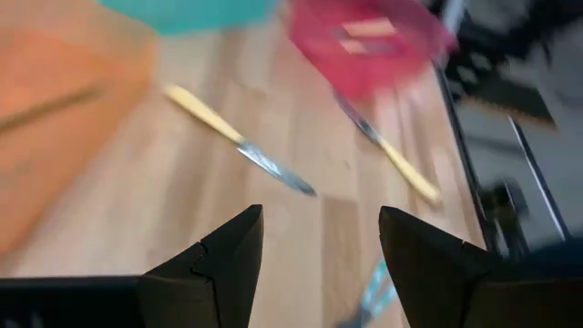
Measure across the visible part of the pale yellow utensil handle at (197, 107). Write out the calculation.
Actual size ≈ 11.4 cm
Opposite edges: (168, 86), (242, 140)
Size in the image = √((242 − 168)² + (140 − 86)²) = 92 px
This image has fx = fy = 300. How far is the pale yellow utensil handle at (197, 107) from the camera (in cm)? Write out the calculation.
Depth = focal length × actual size / size in the image = 300 × 11.4 / 92 = 37.2 cm
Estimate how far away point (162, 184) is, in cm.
29.7
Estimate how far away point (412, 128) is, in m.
0.454
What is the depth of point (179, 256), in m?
0.067
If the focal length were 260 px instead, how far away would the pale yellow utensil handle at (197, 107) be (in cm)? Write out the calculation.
Depth = focal length × actual size / size in the image = 260 × 11.4 / 92 = 32.2 cm
